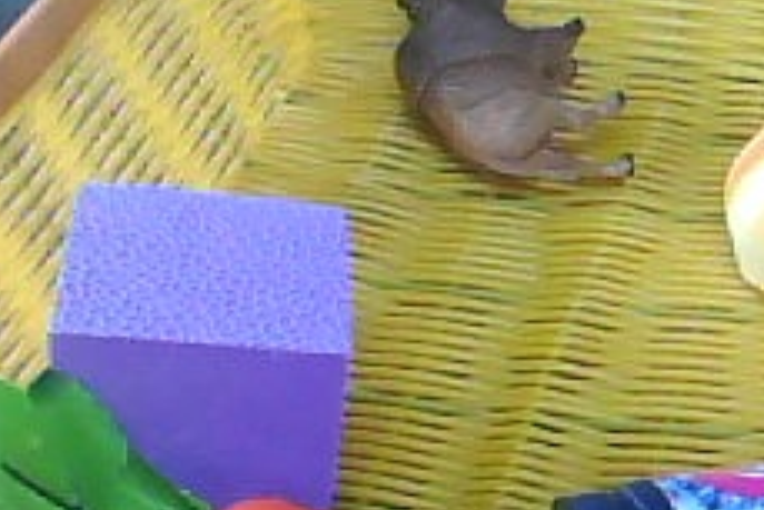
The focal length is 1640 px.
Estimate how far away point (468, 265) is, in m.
0.47
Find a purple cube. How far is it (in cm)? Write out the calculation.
Pixel: (201, 315)
Edge pixels: (51, 332), (350, 361)
Apparent span = sqrt((350 - 51)^2 + (361 - 332)^2) = 300 px
Real span ≈ 5.9 cm
Distance = focal length * real span / apparent span = 1640 * 5.9 / 300 = 32.3 cm
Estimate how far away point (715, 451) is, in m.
0.41
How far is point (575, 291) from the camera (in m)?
0.46
